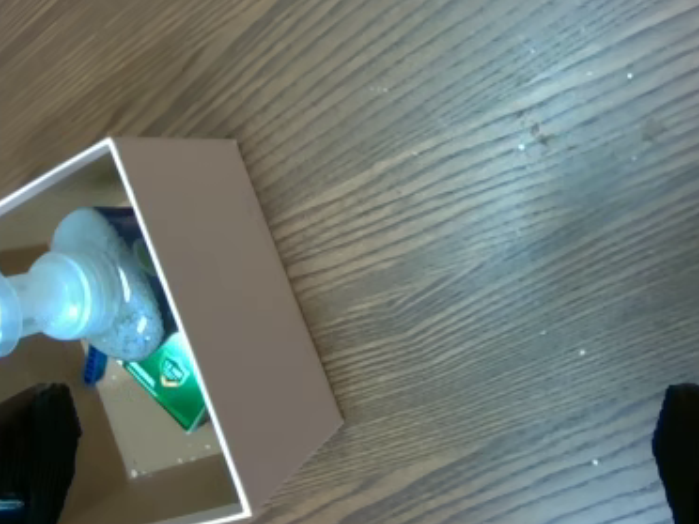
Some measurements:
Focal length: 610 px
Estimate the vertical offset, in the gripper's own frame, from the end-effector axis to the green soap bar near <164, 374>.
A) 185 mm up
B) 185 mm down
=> B)
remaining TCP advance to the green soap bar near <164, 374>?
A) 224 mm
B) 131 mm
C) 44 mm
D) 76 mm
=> A)
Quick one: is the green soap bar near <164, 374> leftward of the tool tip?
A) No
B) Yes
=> B)
